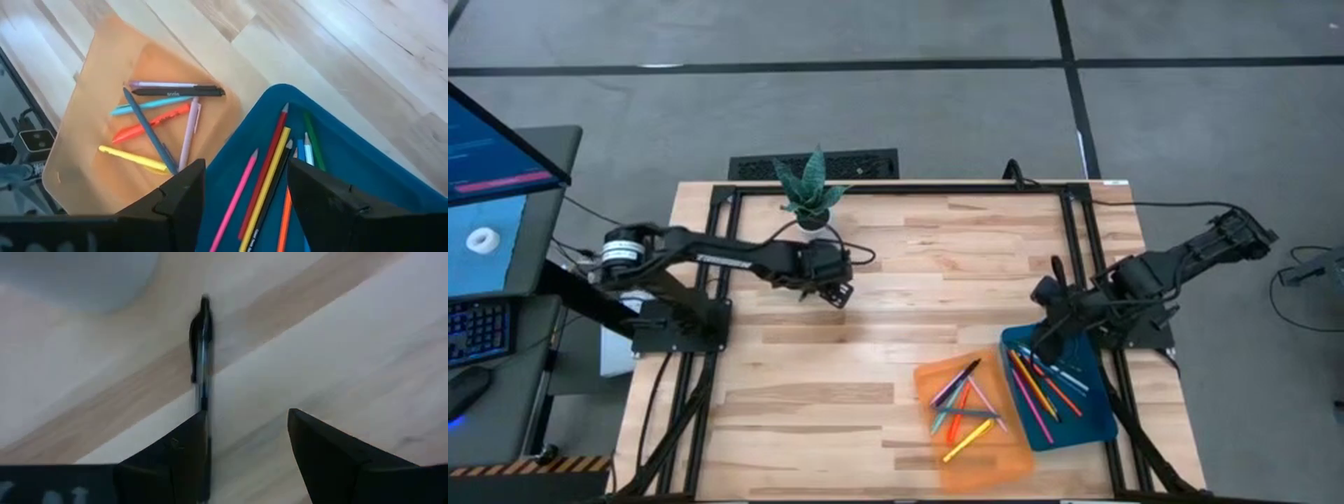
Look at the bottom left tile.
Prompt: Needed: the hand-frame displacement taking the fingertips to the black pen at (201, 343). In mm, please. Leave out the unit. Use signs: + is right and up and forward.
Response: -26, 27, 54

